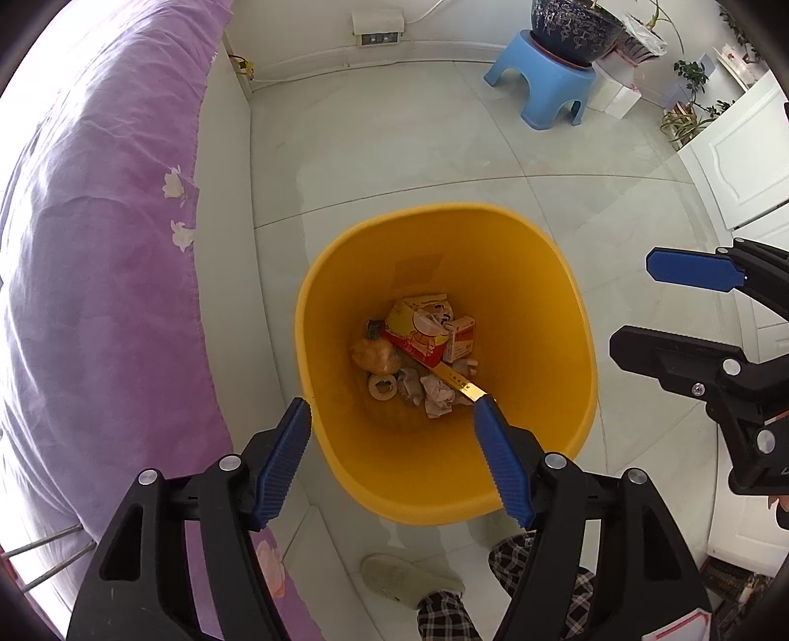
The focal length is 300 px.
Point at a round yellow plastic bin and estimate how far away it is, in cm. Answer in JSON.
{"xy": [412, 468], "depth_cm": 24.9}
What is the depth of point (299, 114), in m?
0.637
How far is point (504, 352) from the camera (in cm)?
34.3
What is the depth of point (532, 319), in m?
0.269
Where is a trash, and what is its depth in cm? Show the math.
Pixel: (376, 357)
Opposite edges: (375, 339), (375, 374)
Span in the image = 374 − 339 = 35 px
Physical span ≈ 4.3 cm
Depth = focal length × physical span / span in the image = 300 × 4.3 / 35 = 36.9 cm
